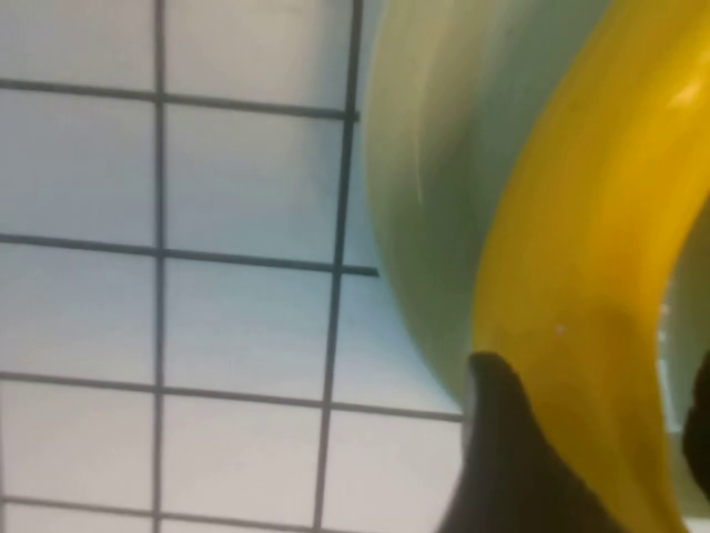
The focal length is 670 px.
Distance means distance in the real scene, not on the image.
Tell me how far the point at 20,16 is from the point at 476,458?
157 mm

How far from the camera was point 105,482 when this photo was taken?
8.00 inches

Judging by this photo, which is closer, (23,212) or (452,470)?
(452,470)

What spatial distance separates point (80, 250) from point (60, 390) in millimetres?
43

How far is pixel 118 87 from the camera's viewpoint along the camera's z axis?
172 mm

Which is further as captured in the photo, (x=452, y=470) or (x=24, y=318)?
(x=24, y=318)

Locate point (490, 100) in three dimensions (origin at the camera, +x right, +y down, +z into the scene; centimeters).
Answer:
(3.4, -4.5, 16.8)

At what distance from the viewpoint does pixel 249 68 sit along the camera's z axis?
0.171 m

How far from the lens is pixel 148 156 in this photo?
17.7 cm

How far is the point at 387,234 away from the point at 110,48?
84 mm

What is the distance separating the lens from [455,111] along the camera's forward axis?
0.553 feet

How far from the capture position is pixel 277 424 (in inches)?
7.74

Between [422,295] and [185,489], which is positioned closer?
[422,295]

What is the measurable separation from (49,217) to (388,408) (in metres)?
0.107

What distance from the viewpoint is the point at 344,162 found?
0.177 metres

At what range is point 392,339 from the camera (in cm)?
18.9

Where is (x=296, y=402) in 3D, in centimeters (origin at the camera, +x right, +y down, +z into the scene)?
(-1.6, 3.5, 19.4)

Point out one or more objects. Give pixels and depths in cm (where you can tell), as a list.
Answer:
- banana (587, 222)
- plate (444, 167): 16.9 cm
